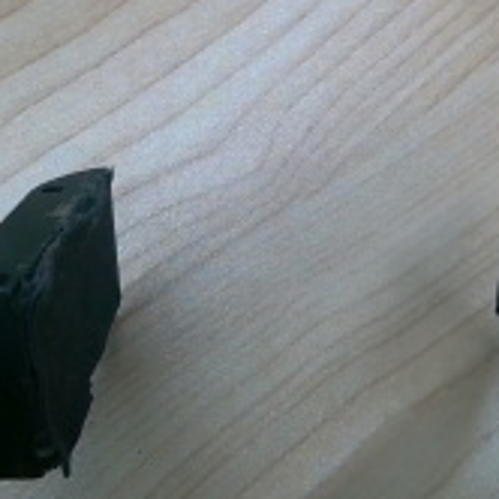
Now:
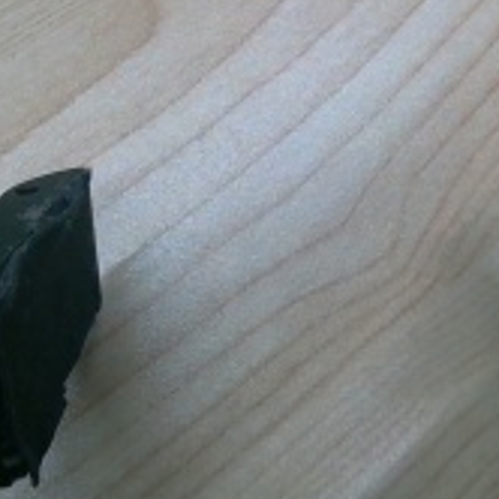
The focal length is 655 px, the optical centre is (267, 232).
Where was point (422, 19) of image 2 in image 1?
out of view
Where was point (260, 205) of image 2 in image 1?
[145, 127]
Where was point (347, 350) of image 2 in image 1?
[207, 251]
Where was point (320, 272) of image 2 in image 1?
[191, 185]
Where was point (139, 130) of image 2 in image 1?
[44, 58]
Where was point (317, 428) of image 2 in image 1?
[172, 315]
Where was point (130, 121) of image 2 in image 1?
[37, 50]
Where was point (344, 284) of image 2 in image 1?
[212, 196]
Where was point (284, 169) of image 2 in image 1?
[170, 97]
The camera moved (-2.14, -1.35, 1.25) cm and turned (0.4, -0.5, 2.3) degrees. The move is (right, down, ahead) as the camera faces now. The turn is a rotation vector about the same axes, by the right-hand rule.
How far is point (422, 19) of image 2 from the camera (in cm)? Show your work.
Match in image 1: out of view, so can't triangulate
Depth by eye ≈ 13.0 cm
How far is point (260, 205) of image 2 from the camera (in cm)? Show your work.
Match in image 1: (145, 127)
Lens distortion: small
Corrected for the turn = (145, 127) rotated by (-0.4, 0.5, -2.3) degrees = (147, 137)
Parallax in x = 147 − 260 = -113 px
Pixels from centre = 147 − 267 = -120 px
Depth = (focal length × move right − pixels from centre × move ahead) ÷ parallax = (655 × (-2.14) − (-120) × 1.25) ÷ (-113) = (-1401.7 − (-150)) ÷ (-113) = -1251.7 ÷ (-113) = 11.1 cm
